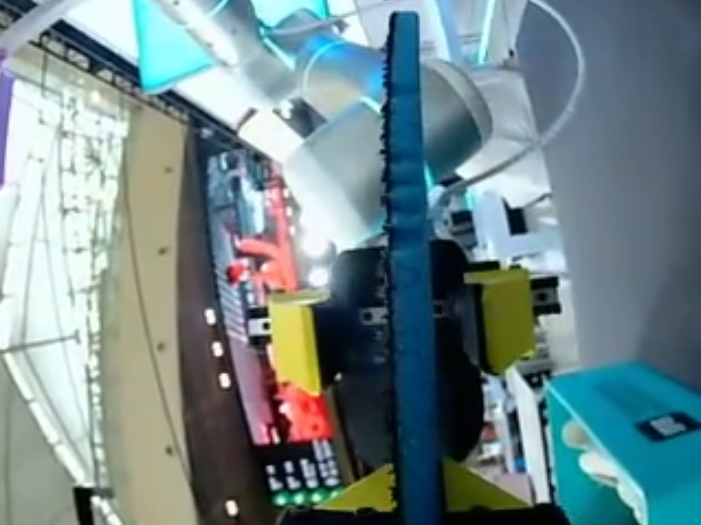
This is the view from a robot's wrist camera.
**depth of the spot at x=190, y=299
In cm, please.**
605.7 cm

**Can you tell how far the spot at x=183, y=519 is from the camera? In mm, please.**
4837 mm

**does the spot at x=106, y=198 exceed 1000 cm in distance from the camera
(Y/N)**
N

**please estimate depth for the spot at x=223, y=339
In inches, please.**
253.6 in

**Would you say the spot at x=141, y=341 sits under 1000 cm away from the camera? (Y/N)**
Y

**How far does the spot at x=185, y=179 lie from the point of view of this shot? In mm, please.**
6408 mm

